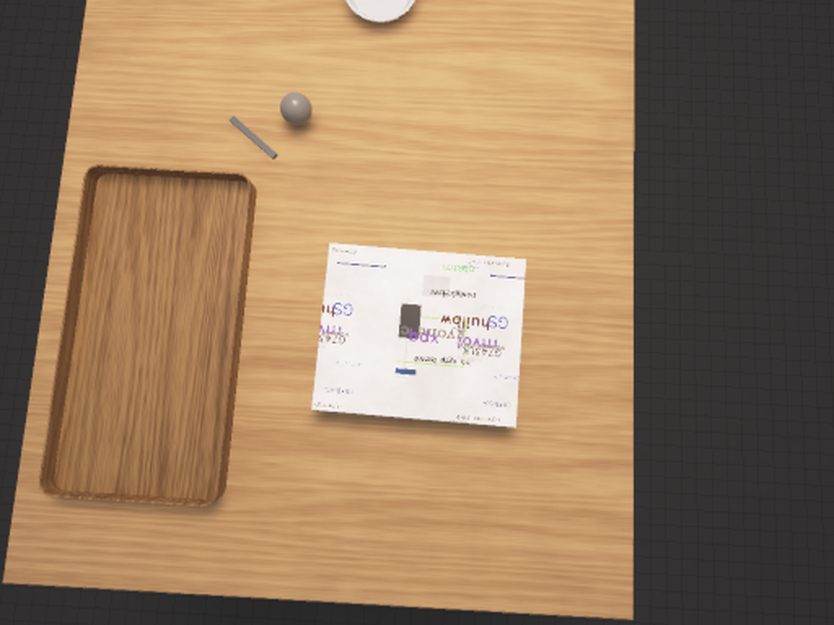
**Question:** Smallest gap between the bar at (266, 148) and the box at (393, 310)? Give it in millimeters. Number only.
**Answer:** 144

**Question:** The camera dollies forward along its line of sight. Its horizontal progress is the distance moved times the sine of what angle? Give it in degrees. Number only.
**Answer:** 7

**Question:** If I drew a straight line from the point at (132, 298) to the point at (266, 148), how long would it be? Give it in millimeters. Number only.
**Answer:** 252

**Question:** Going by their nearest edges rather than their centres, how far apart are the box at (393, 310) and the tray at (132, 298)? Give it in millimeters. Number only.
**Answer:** 101

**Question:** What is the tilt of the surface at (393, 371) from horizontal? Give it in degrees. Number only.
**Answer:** 0

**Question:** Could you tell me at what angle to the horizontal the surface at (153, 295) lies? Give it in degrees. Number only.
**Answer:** 0

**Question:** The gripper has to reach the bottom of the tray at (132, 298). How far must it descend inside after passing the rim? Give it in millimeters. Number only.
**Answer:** 22

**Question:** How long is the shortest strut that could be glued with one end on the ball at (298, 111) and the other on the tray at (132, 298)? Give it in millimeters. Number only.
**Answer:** 87

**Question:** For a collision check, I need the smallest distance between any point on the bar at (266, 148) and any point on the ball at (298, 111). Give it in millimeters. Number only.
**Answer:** 39

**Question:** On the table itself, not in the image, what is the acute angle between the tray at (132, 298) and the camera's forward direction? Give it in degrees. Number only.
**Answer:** 5

